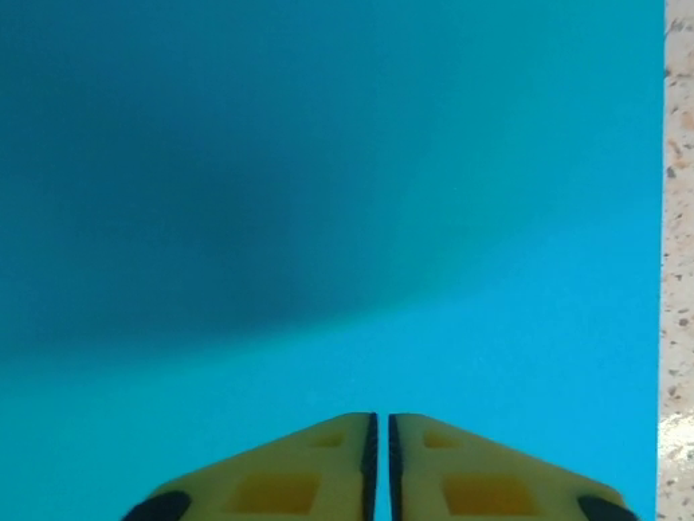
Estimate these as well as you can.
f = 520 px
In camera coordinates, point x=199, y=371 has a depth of 12.3 centimetres.
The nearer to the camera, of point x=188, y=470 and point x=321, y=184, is point x=321, y=184.
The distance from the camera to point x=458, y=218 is 11.7 centimetres.
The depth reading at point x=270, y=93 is 10.5 centimetres.
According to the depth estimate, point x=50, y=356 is 11.9 centimetres from the camera.
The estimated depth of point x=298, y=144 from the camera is 10.9 centimetres.
